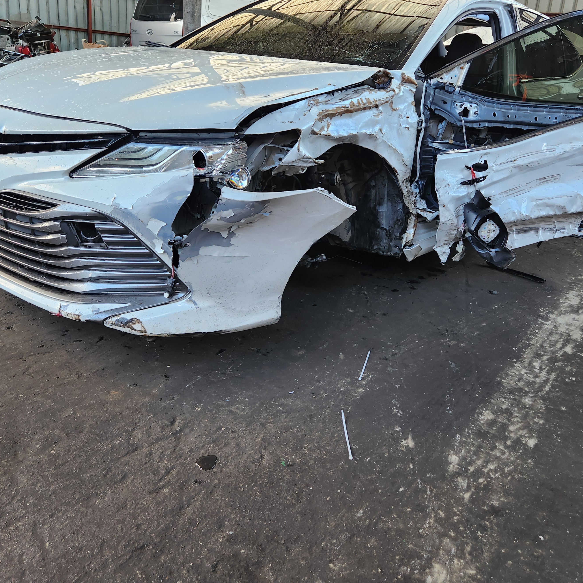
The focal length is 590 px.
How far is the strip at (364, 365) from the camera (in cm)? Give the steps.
Edges: (369, 351), (359, 380)
Real span ≈ 10.1 cm
Span in pixels = √((369 - 359)² + (380 - 351)²) = 31 px
Depth = focal length · real span / span in pixels = 590 · 10.1 / 31 = 192.2 cm
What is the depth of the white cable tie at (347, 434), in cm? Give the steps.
Edges: (341, 409), (351, 460)
Real span ≈ 13.6 cm
Span in pixels = √((351 - 341)² + (460 - 409)²) = 52 px
Depth = focal length · real span / span in pixels = 590 · 13.6 / 52 = 154.3 cm
